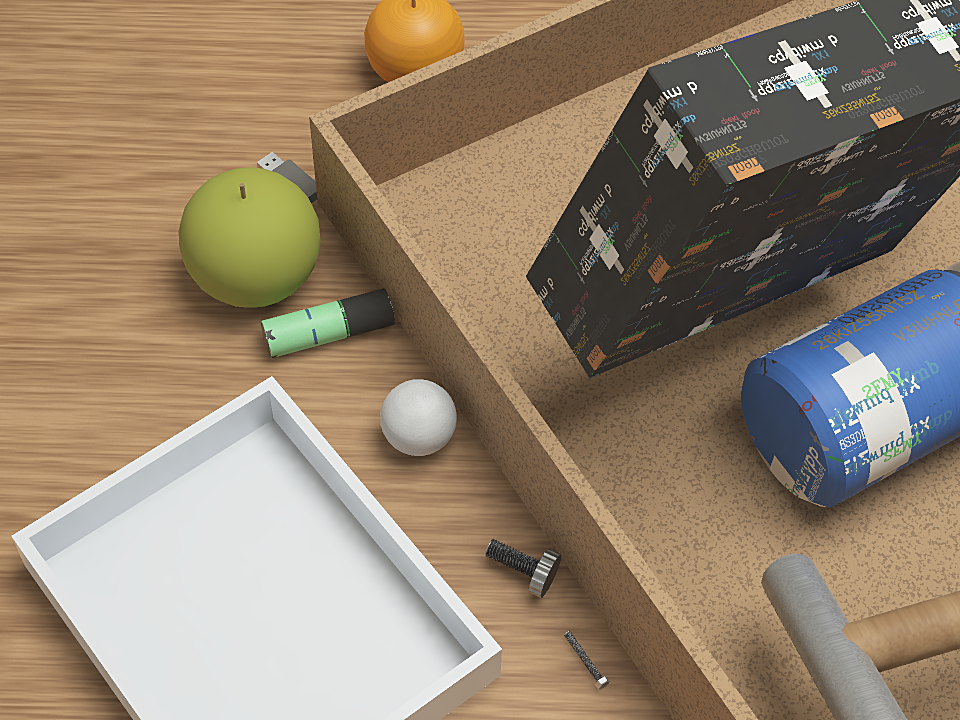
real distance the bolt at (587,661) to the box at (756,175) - 27.0 cm.
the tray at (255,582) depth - 86.8 cm.
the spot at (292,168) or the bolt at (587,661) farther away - The spot at (292,168).
